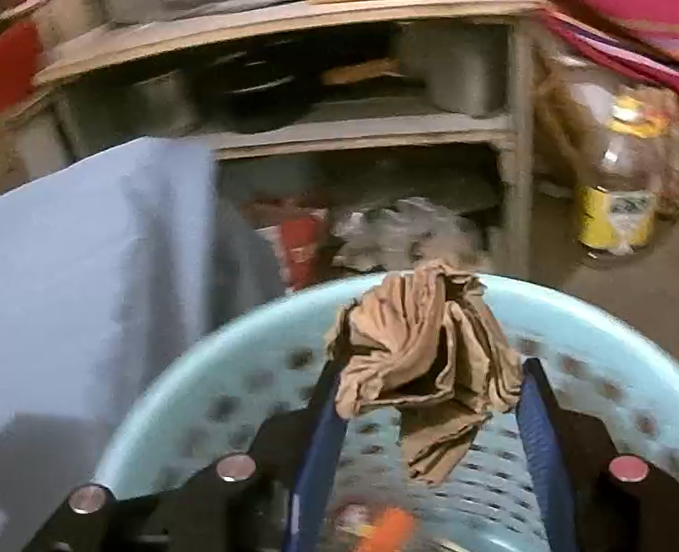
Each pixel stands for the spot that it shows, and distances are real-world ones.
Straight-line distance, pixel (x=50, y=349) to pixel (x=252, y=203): 29.5 inches.
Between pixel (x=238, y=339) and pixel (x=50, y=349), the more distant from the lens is pixel (x=50, y=349).
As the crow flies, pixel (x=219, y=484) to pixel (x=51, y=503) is 7.3 inches.
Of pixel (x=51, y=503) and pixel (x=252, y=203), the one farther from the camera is pixel (x=252, y=203).
